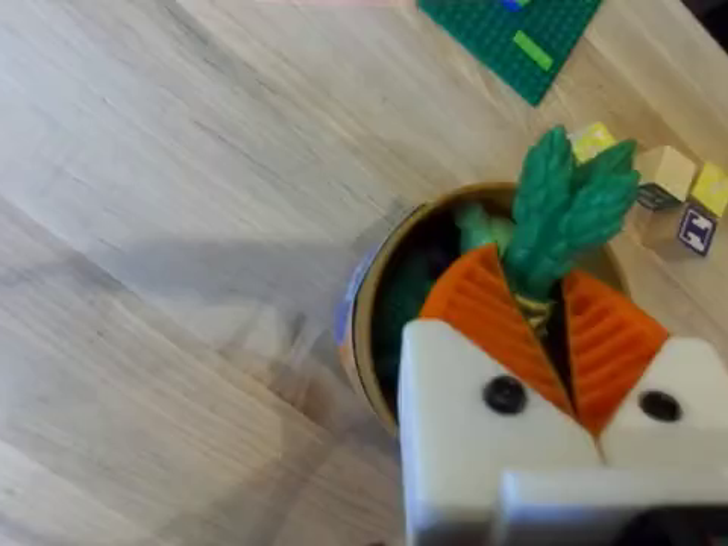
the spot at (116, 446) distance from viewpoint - 286 mm.
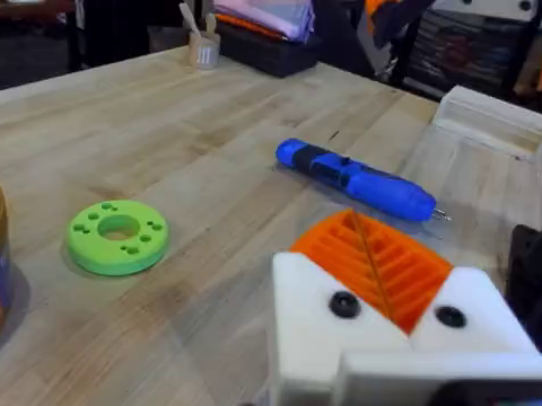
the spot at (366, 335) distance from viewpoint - 103 mm.
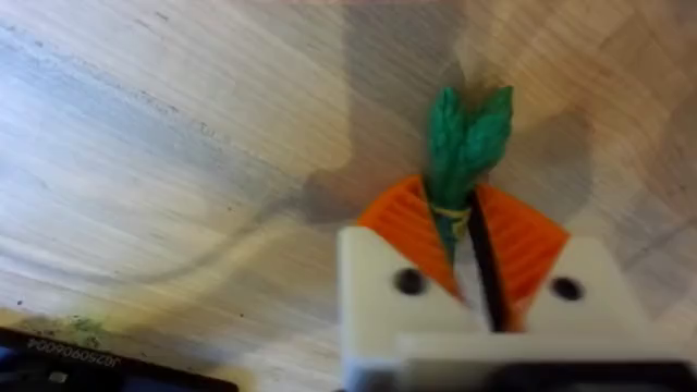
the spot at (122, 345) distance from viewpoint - 213 mm.
